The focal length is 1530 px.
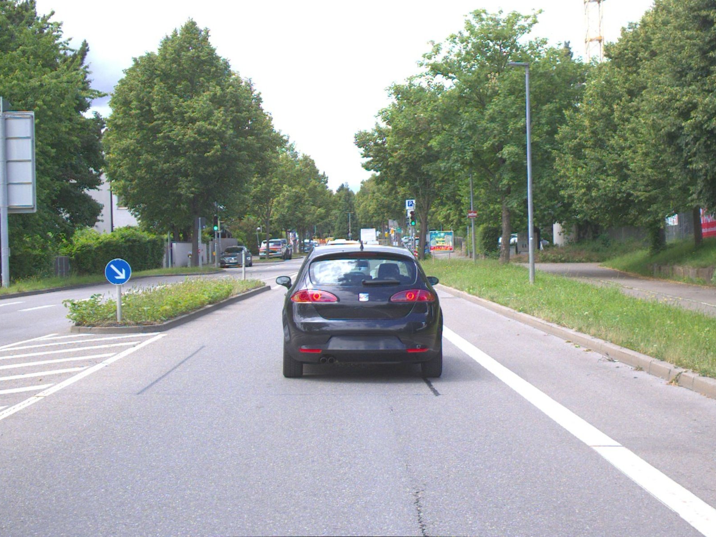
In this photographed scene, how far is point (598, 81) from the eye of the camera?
6466 centimetres

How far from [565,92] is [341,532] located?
5817 centimetres

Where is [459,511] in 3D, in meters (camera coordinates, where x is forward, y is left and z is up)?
(8.47, -0.56, -1.33)

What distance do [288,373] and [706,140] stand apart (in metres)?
26.9

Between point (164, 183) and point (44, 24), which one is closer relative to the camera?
point (44, 24)

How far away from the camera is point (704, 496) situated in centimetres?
884

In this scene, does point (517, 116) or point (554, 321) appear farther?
point (517, 116)

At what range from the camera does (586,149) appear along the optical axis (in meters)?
60.7

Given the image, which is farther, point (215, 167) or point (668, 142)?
point (215, 167)

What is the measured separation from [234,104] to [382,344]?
65.5 m

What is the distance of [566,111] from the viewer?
64.2m

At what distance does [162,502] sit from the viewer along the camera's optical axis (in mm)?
8690

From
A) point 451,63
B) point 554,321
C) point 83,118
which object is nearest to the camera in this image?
point 554,321

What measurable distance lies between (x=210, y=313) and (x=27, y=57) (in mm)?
32043

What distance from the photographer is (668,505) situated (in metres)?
8.67

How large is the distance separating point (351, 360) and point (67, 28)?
162 feet

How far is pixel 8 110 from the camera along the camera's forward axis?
54.0 m

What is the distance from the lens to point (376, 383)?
15843 millimetres

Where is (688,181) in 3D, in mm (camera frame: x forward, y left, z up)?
(49638, -10696, 2781)

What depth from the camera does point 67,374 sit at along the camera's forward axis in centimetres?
1686

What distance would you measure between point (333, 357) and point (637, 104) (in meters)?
44.7

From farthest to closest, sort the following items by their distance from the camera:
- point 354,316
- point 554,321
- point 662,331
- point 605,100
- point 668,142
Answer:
1. point 605,100
2. point 668,142
3. point 554,321
4. point 662,331
5. point 354,316

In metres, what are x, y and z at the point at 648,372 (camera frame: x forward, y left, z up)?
(17.19, -3.25, -1.15)
